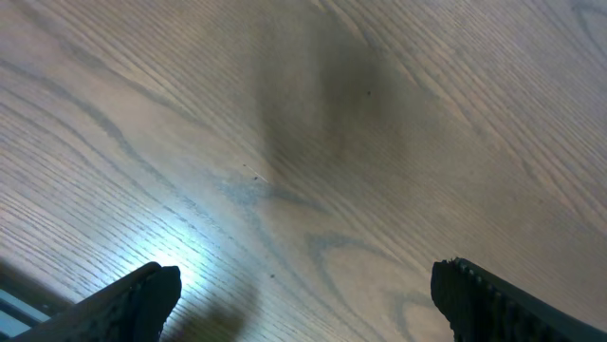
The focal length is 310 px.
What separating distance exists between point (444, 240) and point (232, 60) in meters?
0.301

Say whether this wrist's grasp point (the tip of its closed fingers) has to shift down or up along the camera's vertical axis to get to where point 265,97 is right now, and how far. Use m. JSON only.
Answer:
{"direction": "up", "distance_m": 0.110}

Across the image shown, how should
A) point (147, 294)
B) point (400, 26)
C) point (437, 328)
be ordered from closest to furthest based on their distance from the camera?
point (147, 294), point (437, 328), point (400, 26)

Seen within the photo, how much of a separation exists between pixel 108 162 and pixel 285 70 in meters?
0.195

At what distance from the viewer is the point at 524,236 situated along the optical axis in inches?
14.31

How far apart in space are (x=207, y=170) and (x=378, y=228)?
188 mm

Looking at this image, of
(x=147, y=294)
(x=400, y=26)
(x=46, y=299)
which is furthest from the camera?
(x=400, y=26)

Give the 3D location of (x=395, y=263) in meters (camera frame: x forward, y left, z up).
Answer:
(0.331, -0.096, -0.099)

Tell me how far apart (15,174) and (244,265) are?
219 millimetres

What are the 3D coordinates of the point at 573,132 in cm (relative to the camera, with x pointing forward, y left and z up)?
(39.2, -34.4, 5.0)

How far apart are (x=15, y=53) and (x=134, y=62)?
0.326ft

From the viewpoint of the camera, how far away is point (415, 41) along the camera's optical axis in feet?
1.179

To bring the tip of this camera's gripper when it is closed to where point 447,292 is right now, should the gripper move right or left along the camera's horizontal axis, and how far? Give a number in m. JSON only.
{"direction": "right", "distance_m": 0.042}

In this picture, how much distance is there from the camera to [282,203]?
1.027 ft

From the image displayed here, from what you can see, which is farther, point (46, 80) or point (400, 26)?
point (400, 26)

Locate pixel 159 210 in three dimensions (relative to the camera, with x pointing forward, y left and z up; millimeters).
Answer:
(291, 138, -37)

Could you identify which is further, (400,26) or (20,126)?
(400,26)

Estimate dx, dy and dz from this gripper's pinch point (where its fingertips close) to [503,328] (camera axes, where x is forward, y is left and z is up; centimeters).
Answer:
(-3.0, -4.3, 0.0)

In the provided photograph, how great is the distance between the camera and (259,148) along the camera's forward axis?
313mm

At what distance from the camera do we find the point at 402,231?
33.5 cm

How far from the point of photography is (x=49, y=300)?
26.9 centimetres

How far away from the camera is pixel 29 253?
10.59 inches

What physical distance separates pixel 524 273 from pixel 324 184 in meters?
0.263

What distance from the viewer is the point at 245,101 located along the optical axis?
31.5 centimetres

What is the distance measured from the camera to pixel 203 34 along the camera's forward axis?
0.312 m

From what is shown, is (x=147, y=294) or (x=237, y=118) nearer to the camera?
(x=147, y=294)

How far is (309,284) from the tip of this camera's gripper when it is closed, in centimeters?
23.2
